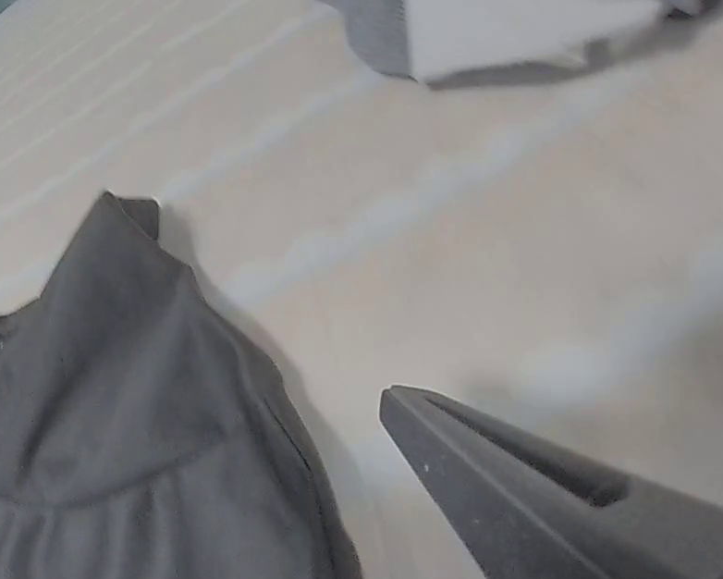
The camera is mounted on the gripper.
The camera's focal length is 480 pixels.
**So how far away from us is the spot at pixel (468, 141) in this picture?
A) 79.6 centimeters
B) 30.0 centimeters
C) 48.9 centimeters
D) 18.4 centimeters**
D

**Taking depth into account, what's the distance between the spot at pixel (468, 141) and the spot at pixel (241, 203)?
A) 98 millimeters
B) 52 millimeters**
A

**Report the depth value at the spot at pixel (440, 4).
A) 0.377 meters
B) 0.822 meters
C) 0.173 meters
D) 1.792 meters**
C

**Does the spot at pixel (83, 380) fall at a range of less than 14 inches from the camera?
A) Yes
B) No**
A

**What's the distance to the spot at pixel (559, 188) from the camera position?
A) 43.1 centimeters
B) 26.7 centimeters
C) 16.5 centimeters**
C

